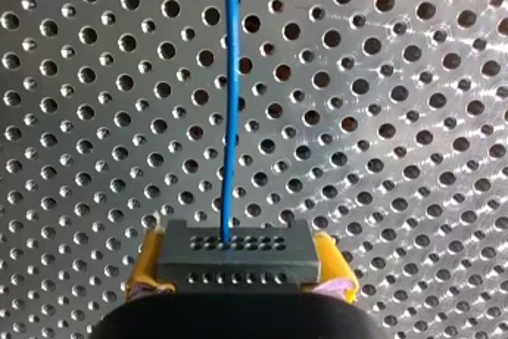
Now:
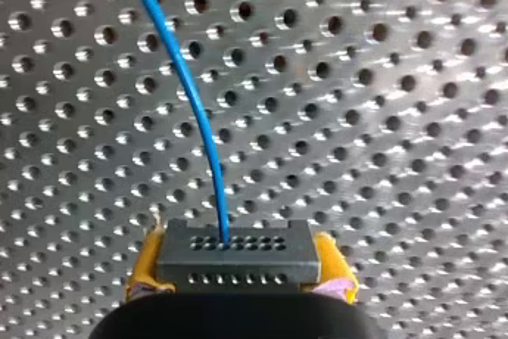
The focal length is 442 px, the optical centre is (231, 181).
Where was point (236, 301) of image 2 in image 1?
on the gripper
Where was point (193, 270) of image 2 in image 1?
on the gripper
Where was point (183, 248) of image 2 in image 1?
on the gripper
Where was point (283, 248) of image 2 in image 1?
on the gripper
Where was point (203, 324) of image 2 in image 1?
on the gripper
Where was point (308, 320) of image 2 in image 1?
on the gripper
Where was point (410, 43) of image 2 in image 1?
out of view
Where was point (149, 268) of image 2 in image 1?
on the gripper
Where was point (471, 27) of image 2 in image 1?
out of view
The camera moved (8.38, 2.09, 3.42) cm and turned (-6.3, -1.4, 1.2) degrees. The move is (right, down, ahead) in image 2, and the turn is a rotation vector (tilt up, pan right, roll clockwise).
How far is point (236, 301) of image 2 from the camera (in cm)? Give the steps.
In image 1: it moves with the camera, so can't triangulate
Depth ≈ 8.1 cm
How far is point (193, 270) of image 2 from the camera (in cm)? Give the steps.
In image 1: it moves with the camera, so can't triangulate
Depth ≈ 11.1 cm
